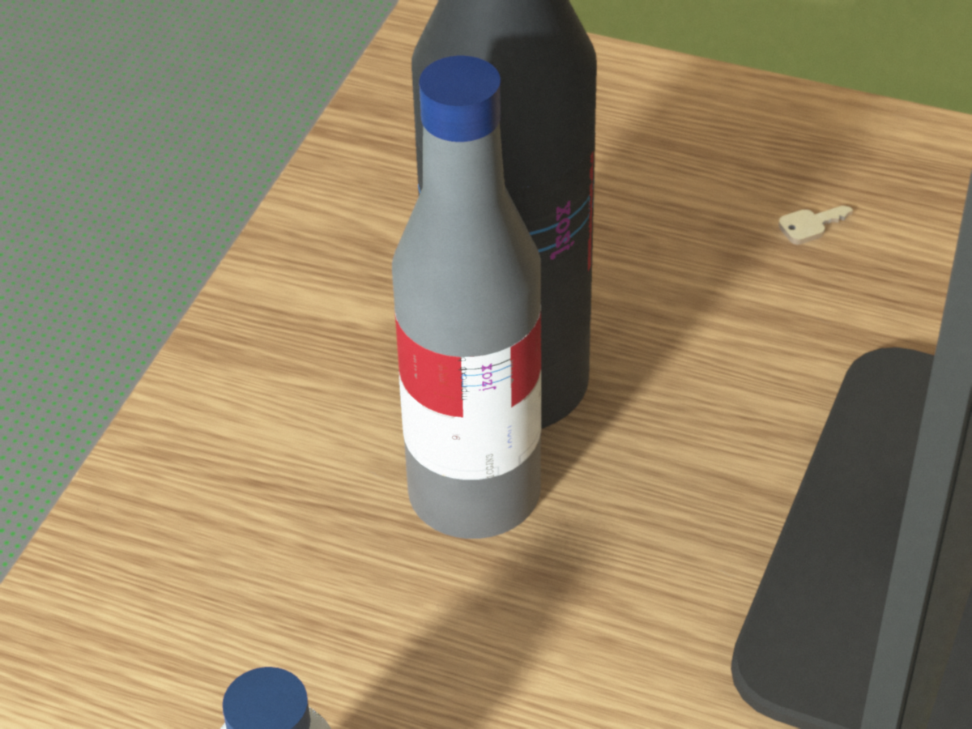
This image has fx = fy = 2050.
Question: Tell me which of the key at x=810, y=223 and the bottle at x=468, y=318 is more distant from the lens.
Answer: The key.

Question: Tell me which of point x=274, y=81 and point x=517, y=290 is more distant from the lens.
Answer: Point x=274, y=81.

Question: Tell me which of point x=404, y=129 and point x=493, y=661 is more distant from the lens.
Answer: Point x=404, y=129.

